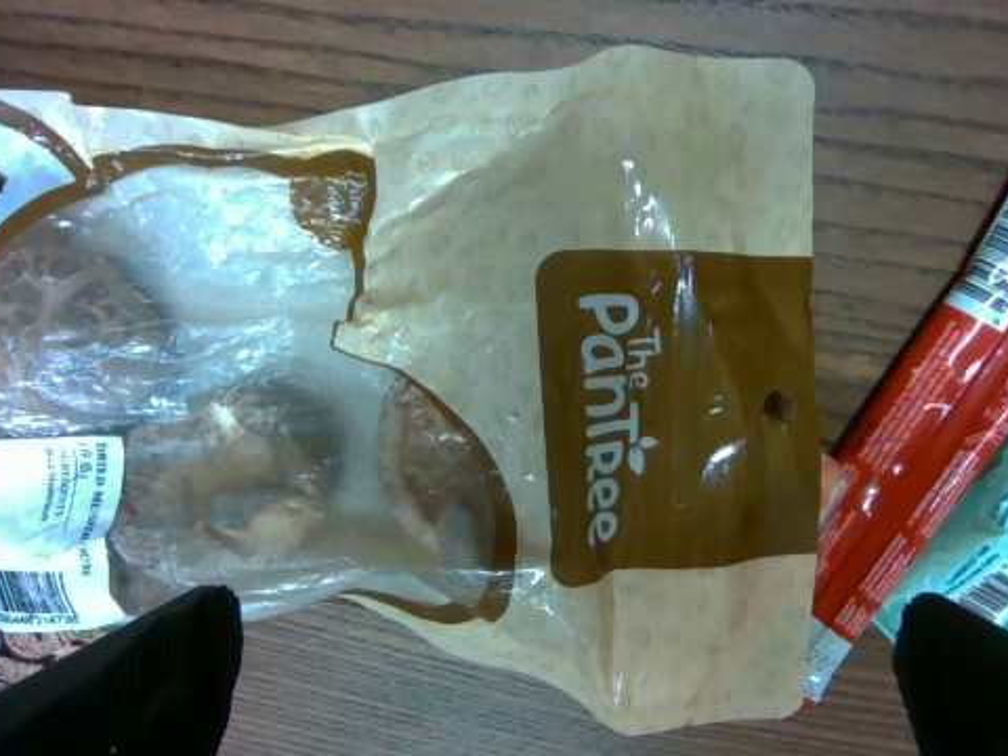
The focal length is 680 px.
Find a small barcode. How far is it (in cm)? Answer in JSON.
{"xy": [26, 595], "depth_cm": 15.6}
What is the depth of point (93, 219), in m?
0.155
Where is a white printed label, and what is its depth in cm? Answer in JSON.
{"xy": [36, 486], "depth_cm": 15.3}
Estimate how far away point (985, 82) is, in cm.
15.6
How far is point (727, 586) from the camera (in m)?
0.155
